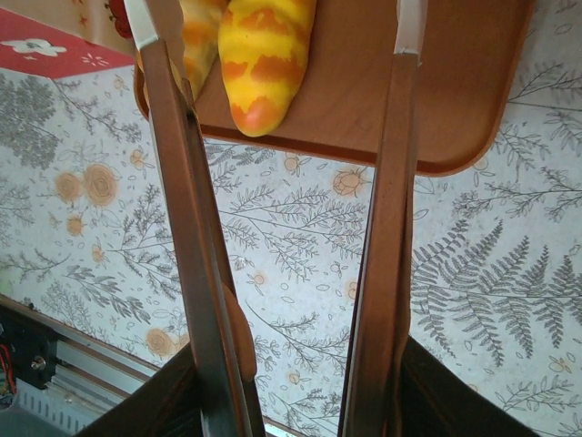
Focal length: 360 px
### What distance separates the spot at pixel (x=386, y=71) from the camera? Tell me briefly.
Looks like 232 millimetres.

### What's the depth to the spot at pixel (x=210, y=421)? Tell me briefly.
Looks like 70 millimetres.

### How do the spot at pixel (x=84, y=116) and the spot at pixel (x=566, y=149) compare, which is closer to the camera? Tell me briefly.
That's the spot at pixel (x=566, y=149).

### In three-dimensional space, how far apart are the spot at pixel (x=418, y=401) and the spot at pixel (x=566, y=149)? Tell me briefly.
Roughly 215 millimetres.

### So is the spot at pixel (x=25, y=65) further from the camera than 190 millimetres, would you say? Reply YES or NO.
YES

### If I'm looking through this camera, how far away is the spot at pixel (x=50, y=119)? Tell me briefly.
Its depth is about 336 millimetres.

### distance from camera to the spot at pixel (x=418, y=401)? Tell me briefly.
The depth is 67 millimetres.

